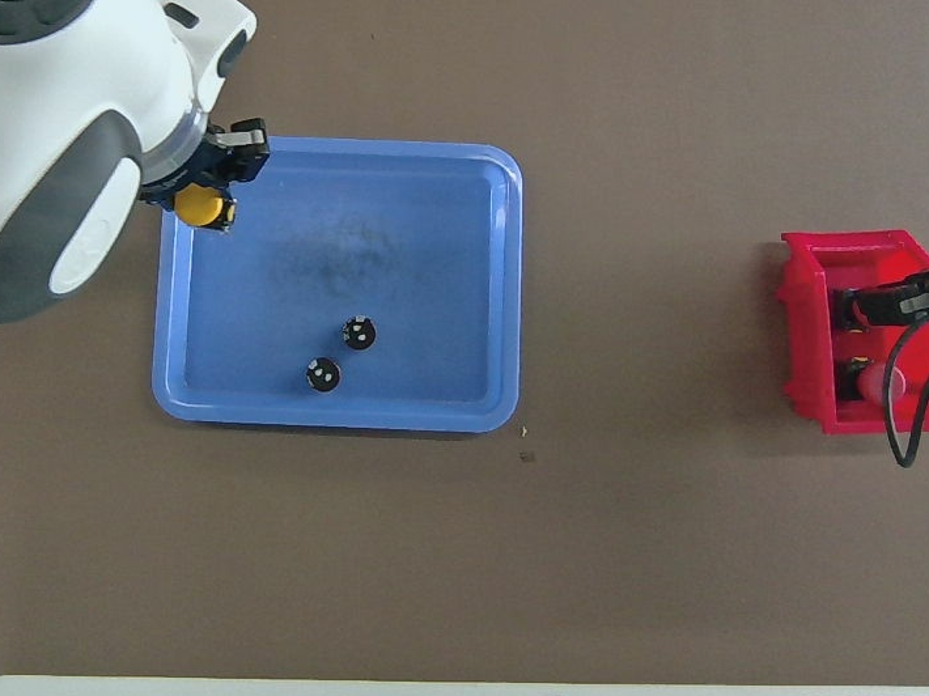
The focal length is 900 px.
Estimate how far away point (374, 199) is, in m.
0.857
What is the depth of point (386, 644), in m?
0.815
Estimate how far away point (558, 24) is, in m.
0.883
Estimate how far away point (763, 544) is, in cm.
82.0
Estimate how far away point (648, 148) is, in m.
0.870
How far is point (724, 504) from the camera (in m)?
0.829
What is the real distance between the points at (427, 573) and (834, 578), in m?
0.371
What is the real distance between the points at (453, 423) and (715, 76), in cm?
42.4
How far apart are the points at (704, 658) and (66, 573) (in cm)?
58.7
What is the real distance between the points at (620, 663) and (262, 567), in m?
0.337
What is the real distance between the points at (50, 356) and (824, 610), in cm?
75.1
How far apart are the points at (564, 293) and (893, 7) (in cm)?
43.5
